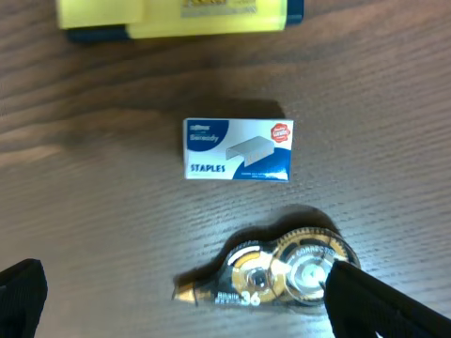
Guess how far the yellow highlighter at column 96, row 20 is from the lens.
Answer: 5.7 inches from the camera.
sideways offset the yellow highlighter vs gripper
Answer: Close to 1.6 inches to the left.
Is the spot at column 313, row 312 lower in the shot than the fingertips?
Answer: Yes.
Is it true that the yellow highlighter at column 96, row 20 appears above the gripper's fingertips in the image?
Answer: Yes.
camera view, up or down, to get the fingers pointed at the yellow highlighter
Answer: Up, in the camera frame.
